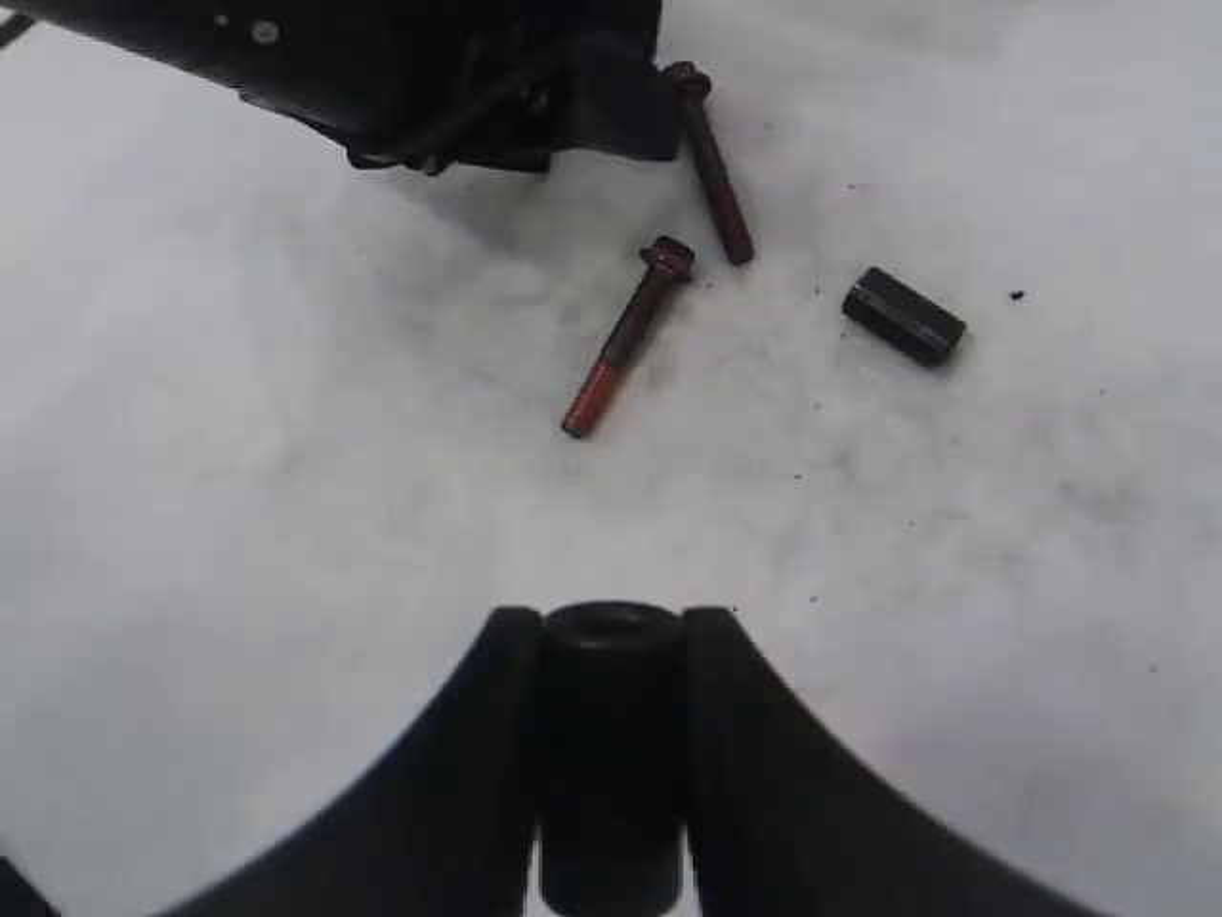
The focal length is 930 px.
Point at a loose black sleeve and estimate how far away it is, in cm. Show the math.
Pixel: (904, 318)
Edges: (851, 286), (954, 351)
Apparent size = sqrt((954 - 851)^2 + (351 - 286)^2) = 122 px
Real size: about 3.6 cm
Distance = focal length * real size / apparent size = 930 * 3.6 / 122 = 27.4 cm
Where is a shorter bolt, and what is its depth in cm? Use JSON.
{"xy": [711, 165], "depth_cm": 31.9}
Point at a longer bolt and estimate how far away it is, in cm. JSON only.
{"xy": [619, 335], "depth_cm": 31.0}
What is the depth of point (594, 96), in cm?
25.0
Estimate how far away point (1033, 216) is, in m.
0.30
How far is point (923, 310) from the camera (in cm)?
28.5
